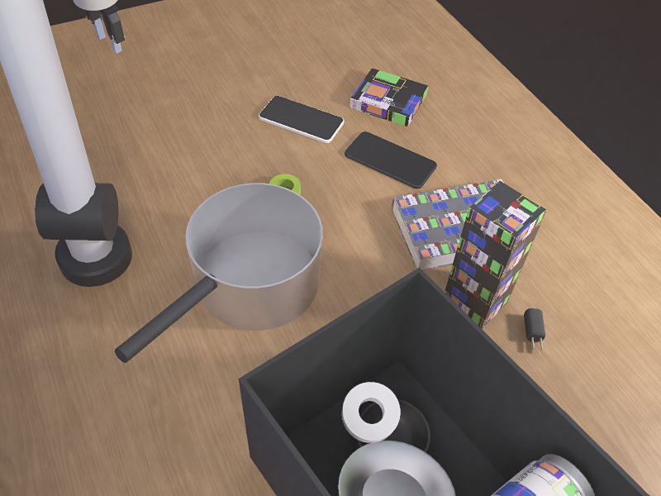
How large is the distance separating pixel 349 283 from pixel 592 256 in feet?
1.353

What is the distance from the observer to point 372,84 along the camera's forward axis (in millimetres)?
1366

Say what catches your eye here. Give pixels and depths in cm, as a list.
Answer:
- pot (246, 254): 111.5 cm
- box (388, 97): 134.4 cm
- plug (534, 326): 102.5 cm
- phone (391, 159): 125.8 cm

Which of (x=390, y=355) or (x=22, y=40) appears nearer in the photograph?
(x=22, y=40)

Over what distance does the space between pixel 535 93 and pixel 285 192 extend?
1.644 m

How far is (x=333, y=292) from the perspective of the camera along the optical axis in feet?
3.541

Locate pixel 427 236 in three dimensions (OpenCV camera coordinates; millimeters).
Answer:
(158, -18, 1116)

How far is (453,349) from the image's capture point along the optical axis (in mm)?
853

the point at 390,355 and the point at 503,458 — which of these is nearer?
the point at 503,458

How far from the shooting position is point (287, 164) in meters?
1.254

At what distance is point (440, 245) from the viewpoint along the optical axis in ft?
3.628

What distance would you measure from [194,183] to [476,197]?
1.622 feet

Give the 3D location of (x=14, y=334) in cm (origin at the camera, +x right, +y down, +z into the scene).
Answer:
(-46.8, 12.8, 101.2)

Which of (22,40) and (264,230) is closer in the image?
(22,40)

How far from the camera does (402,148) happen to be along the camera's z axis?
127.8cm

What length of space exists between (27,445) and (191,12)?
1.019 meters

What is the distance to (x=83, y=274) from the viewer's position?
3.423 ft

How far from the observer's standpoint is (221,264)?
110.1 cm
